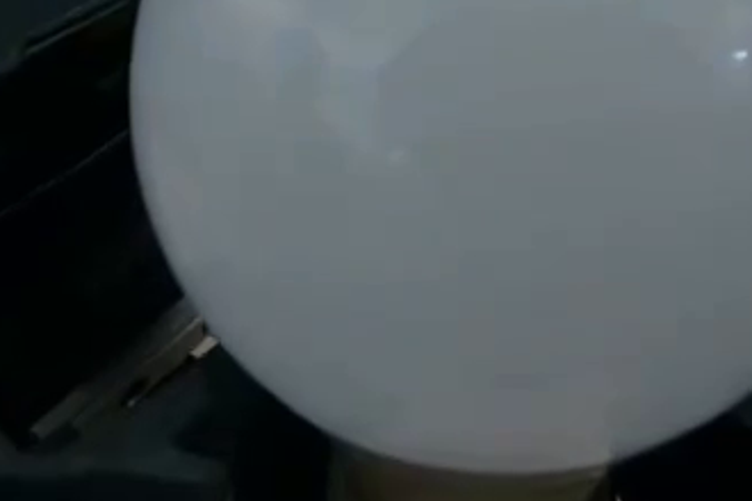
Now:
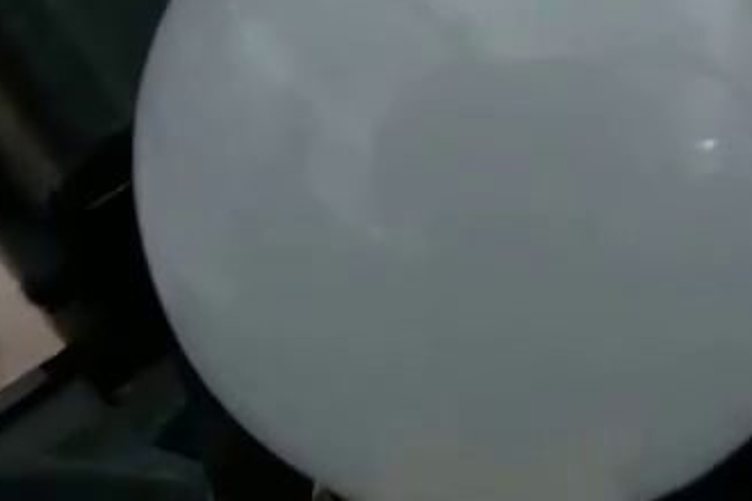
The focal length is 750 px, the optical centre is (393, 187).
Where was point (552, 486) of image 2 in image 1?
moved
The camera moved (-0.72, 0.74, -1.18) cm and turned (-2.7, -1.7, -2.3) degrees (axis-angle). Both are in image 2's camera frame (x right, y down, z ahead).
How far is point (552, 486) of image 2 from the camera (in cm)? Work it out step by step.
In image 1: it moved, so can't triangulate
Depth ≈ 6.0 cm
